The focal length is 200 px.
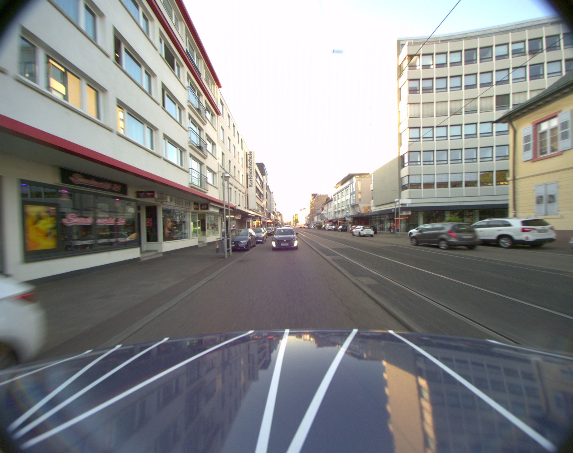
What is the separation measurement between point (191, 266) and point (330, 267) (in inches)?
232

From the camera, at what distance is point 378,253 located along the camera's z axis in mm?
10640

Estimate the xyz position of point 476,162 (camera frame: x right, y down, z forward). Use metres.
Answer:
(24.95, -8.70, 26.53)

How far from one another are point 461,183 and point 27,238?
37914mm

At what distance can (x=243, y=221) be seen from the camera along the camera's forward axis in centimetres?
2993

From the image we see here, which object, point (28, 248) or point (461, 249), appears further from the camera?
point (461, 249)

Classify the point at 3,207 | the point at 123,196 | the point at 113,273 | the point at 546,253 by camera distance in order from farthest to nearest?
the point at 546,253, the point at 123,196, the point at 113,273, the point at 3,207

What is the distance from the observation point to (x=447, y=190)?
2692cm

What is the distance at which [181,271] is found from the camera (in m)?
7.77

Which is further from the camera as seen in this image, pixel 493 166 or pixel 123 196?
pixel 493 166

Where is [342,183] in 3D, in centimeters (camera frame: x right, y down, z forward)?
(1726, -1422, 6286)

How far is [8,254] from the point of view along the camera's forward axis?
4.84 m

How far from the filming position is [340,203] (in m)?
63.1

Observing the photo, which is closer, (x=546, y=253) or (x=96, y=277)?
(x=96, y=277)

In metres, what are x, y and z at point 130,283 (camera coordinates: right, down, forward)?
(-4.80, 1.68, 6.15)

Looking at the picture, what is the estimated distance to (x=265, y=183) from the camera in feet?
195

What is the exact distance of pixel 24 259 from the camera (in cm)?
517

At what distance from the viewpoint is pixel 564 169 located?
11746 mm

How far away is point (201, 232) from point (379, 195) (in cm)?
3044

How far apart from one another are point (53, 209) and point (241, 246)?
784 centimetres

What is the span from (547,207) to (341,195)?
161ft

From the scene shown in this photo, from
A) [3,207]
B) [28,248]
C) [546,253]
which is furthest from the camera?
[546,253]

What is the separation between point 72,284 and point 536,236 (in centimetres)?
1973
